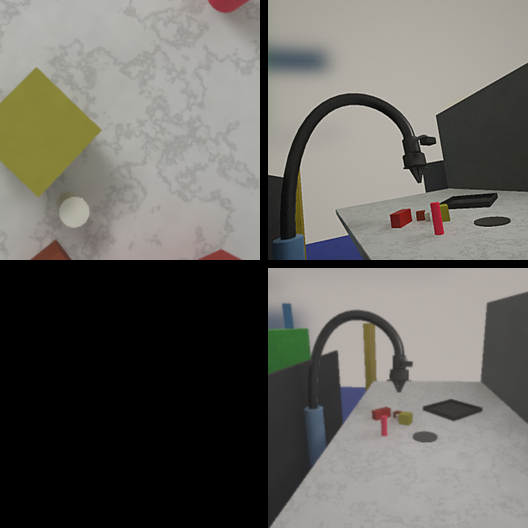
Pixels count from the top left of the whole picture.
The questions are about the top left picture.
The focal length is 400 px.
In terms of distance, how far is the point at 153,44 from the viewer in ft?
0.868

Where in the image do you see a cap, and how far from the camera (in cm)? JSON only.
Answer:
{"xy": [72, 210], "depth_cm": 21.8}

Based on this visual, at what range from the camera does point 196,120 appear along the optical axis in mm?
269

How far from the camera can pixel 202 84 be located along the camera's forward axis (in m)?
0.271

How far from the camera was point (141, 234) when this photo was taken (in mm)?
257

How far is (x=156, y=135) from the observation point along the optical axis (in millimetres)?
262

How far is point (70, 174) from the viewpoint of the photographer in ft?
0.811
